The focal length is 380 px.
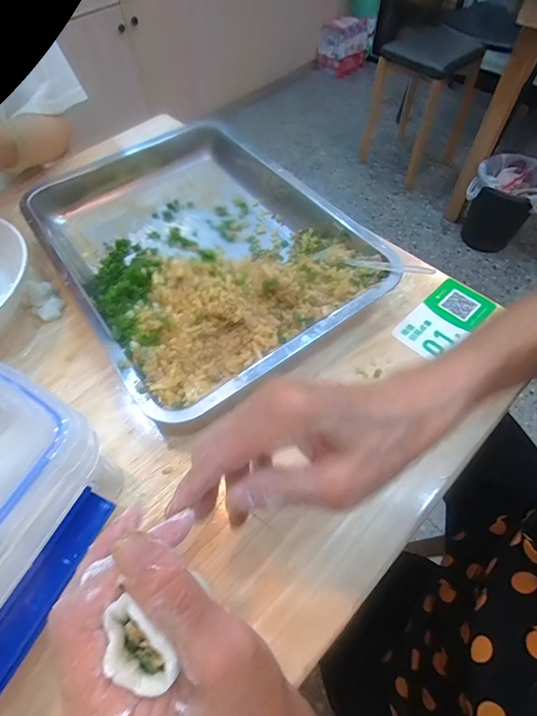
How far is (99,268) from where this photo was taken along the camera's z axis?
459mm

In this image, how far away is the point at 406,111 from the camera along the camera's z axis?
1773mm

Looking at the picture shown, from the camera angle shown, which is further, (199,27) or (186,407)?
(199,27)

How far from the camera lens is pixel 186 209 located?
50.9 centimetres

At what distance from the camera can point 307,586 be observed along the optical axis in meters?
0.28

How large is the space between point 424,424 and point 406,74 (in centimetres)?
202.6

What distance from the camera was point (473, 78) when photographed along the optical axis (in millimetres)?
1810

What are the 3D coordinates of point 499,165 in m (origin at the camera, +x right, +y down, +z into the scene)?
(0.790, -0.659, 1.318)

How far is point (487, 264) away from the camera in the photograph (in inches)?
56.51

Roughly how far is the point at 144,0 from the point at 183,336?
69.59 inches

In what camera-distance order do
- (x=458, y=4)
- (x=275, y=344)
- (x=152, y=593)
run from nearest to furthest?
(x=152, y=593) → (x=275, y=344) → (x=458, y=4)

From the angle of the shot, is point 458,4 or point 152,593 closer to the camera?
point 152,593

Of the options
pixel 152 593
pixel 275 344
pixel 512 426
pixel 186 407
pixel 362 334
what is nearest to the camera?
pixel 152 593

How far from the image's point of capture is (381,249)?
1.310 feet

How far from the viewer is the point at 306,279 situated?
1.226 ft

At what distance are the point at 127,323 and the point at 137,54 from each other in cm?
173.6

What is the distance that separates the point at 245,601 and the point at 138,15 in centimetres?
197.3

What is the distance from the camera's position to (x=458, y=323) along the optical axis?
0.40 meters

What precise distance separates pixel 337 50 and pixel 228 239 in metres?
2.07

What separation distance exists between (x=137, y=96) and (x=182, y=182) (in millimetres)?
1369

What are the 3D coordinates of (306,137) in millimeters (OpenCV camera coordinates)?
(174, -1013, 1770)

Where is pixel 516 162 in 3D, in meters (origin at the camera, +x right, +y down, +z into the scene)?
(0.848, -0.668, 1.316)

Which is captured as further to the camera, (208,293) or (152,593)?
(208,293)
